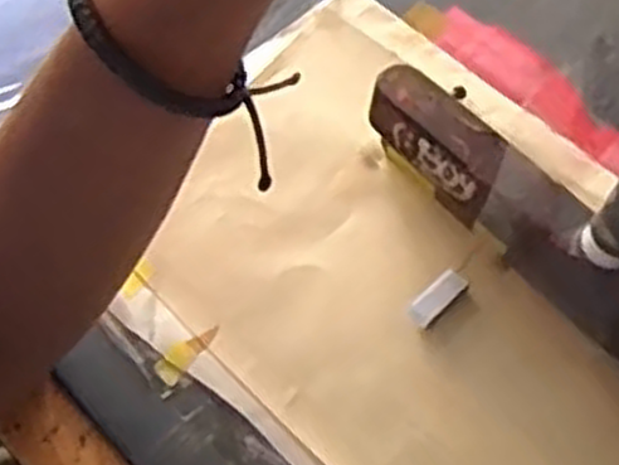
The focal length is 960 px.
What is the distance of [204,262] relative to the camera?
1.505 feet

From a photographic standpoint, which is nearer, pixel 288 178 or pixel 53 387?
pixel 53 387

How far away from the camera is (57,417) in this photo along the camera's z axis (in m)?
0.428

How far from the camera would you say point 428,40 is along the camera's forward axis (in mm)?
524

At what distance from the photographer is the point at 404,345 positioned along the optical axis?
0.441 meters

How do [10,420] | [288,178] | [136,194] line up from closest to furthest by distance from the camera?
1. [136,194]
2. [10,420]
3. [288,178]

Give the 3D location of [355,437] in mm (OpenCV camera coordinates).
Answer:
(20, 91, 426)

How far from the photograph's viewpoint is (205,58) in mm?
250

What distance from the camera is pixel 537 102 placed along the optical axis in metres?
0.505

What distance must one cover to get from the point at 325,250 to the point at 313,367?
0.059m

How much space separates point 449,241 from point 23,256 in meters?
0.220

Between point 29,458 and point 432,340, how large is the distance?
0.617 feet

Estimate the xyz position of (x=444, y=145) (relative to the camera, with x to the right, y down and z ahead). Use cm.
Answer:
(6.0, -3.9, 43.2)

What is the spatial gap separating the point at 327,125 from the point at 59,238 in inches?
8.08

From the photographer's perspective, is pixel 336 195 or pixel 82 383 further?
pixel 336 195

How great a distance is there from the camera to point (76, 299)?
35.3 centimetres

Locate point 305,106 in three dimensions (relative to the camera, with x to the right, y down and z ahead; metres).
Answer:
(-0.002, -0.065, 0.495)

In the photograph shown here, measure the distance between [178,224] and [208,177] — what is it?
0.030 meters

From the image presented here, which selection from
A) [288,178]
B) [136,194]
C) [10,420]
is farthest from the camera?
[288,178]

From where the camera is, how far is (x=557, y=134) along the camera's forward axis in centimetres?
49.2

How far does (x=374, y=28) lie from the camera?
52.5 centimetres

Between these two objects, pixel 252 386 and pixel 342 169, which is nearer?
pixel 252 386
